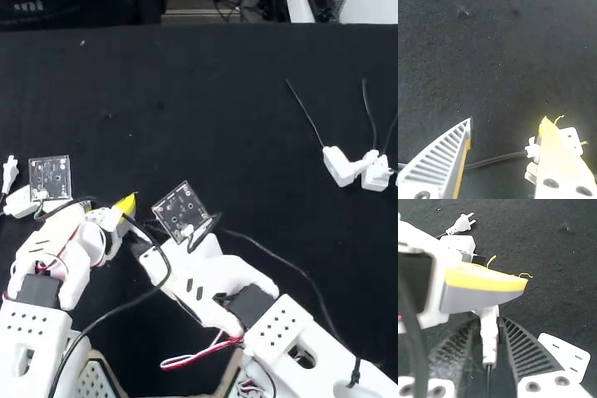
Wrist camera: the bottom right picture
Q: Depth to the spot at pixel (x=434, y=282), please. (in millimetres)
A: 96 mm
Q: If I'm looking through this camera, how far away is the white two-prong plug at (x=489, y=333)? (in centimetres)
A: 11.7 cm
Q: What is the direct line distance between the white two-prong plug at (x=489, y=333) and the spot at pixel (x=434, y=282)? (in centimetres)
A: 4.5 cm
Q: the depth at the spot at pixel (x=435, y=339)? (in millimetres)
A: 217 mm
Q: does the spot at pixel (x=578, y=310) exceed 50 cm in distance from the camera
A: no
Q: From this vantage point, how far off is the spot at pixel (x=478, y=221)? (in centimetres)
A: 31.9 cm
